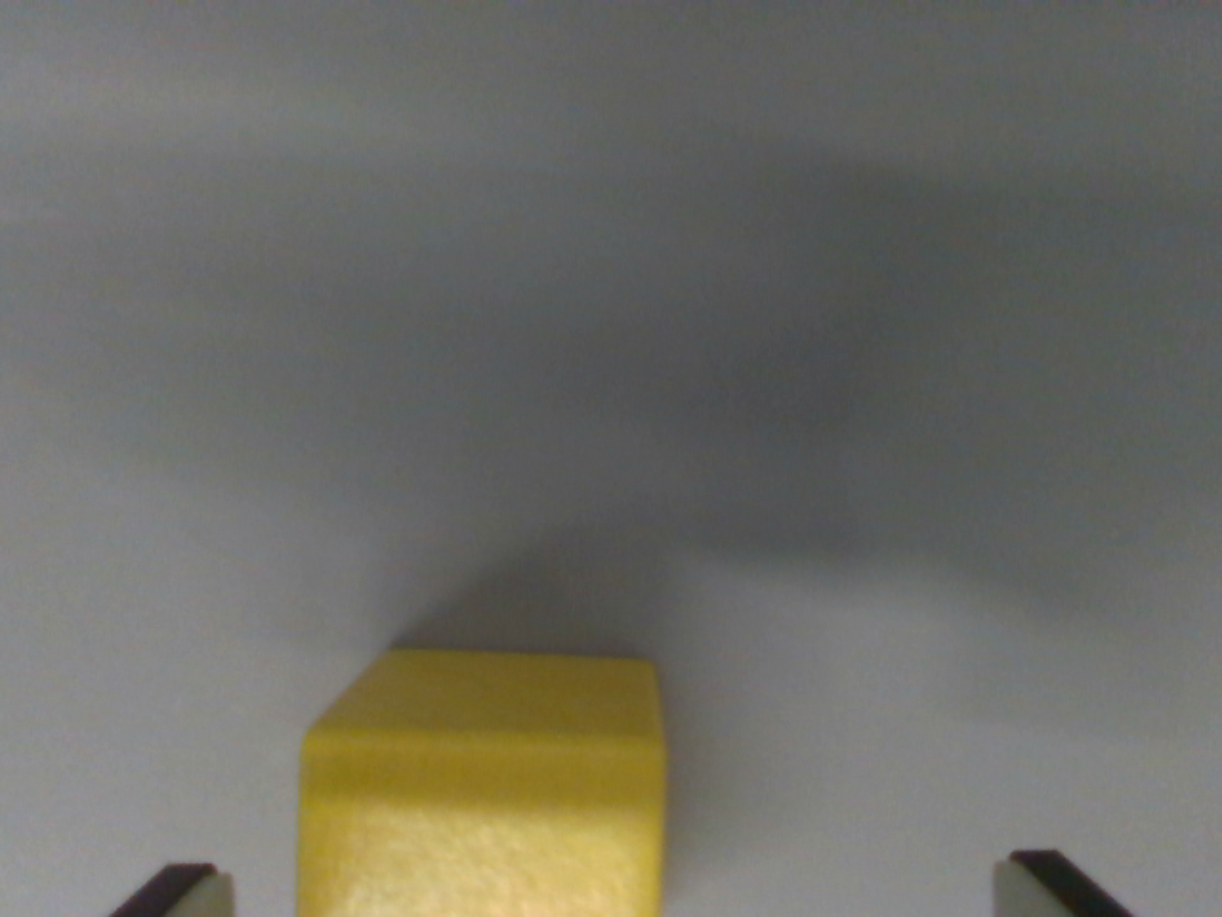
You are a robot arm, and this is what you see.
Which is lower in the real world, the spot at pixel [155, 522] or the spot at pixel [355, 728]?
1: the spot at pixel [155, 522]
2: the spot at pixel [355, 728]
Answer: 1
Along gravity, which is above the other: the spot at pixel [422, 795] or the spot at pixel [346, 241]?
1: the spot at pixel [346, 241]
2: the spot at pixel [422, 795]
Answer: 2
